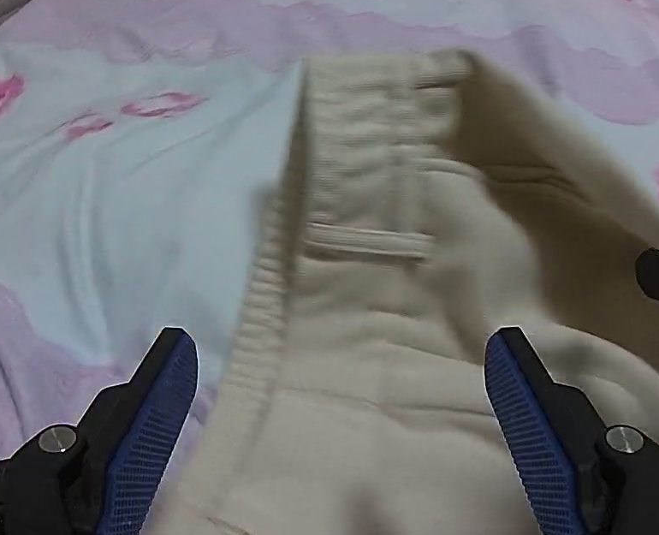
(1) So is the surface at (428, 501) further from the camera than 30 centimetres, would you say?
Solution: No
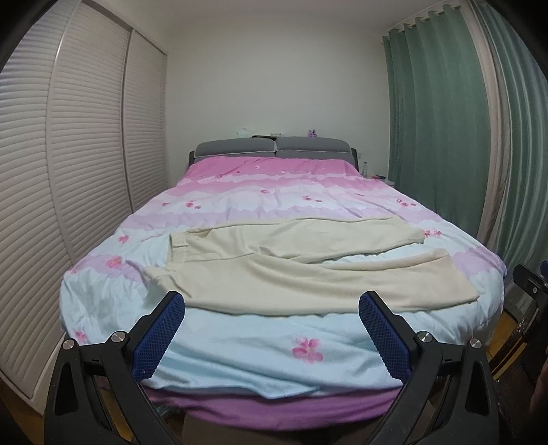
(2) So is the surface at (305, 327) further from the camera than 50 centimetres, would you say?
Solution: No
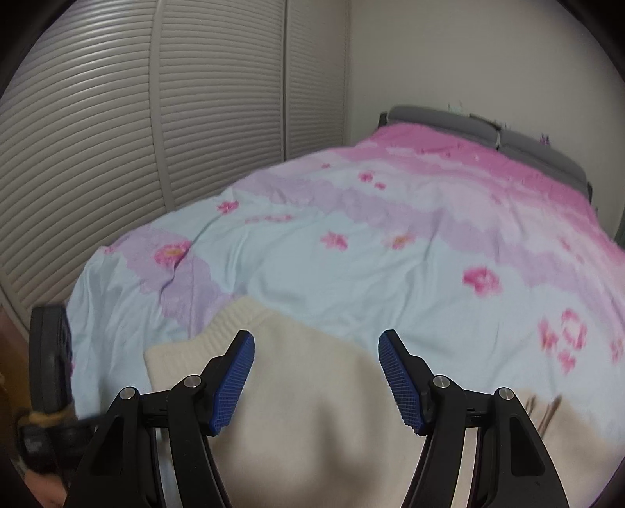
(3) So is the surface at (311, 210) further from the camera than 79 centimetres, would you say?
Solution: No
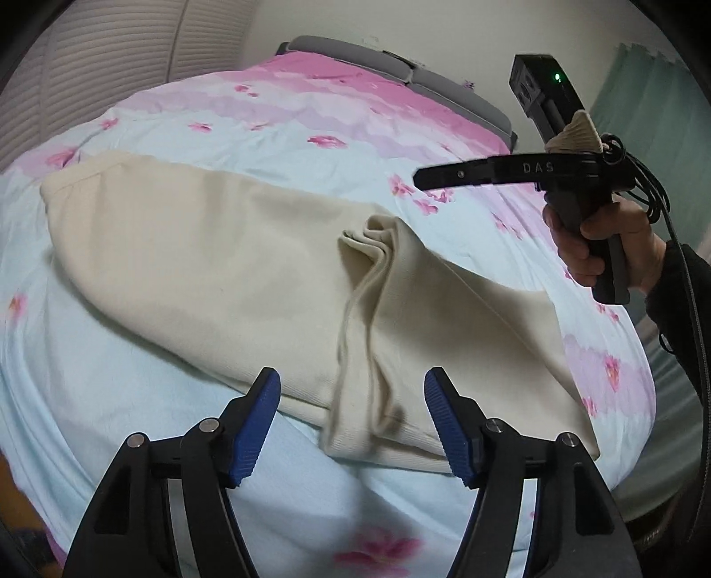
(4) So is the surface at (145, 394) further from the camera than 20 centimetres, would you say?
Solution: No
